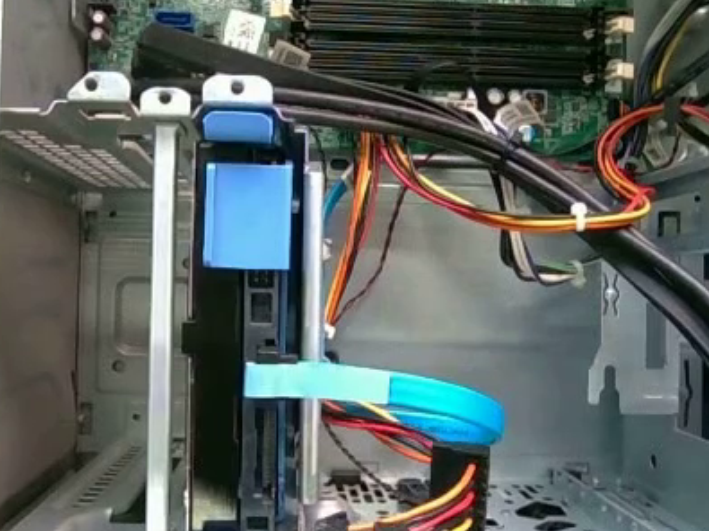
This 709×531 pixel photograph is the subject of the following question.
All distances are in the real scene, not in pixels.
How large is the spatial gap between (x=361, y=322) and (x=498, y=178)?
10.0 cm

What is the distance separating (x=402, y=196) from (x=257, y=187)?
168 mm

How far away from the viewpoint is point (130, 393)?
12.59 inches

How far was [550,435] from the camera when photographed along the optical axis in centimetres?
34.2

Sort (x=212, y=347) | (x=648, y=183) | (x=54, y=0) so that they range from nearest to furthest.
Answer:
(x=212, y=347)
(x=54, y=0)
(x=648, y=183)

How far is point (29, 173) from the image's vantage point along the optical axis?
0.801 ft

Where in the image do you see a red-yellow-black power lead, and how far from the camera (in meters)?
[435, 504], 0.182 meters

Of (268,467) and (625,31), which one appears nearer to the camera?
(268,467)

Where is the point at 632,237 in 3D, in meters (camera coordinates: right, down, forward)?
(0.094, -0.009, 0.244)

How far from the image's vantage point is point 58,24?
0.27m

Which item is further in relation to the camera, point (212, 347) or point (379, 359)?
point (379, 359)

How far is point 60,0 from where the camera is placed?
272 millimetres

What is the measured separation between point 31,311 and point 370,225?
0.16 metres

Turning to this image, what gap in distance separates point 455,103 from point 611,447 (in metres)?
0.18

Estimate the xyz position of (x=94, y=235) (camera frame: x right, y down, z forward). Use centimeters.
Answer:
(-12.0, -1.4, 32.1)

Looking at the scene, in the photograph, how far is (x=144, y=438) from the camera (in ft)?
1.03

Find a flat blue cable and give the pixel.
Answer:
(372, 393)

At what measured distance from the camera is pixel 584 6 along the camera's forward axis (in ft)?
1.10

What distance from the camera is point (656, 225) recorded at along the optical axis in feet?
1.02

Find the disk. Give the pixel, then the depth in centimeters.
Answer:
(216, 440), 17.8 centimeters
